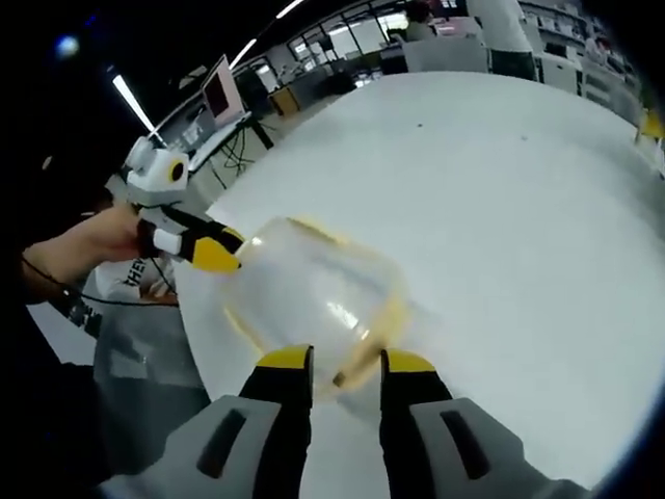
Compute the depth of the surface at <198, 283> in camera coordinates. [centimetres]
37.7

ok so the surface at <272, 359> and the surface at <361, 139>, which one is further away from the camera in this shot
surface at <361, 139>

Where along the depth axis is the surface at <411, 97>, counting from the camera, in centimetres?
50.5

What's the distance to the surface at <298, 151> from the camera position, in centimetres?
53.8

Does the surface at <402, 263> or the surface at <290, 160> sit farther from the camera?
surface at <290, 160>

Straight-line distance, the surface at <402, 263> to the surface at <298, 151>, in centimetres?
45.8

